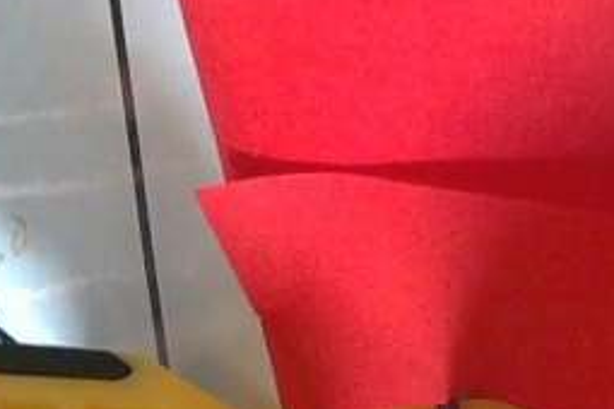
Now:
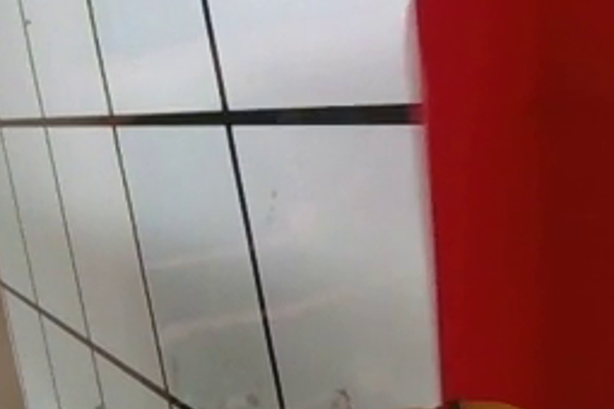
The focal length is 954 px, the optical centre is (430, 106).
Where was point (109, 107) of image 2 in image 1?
out of view
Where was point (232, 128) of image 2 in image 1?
out of view
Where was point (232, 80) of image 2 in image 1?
out of view
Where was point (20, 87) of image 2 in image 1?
out of view
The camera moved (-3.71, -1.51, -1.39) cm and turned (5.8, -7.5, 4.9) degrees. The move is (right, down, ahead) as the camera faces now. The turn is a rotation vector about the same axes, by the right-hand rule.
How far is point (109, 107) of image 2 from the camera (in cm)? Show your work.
In image 1: out of view, so can't triangulate
Estimated depth ~ 32.9 cm
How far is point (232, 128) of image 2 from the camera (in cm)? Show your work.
In image 1: out of view, so can't triangulate
Estimated depth ~ 24.5 cm
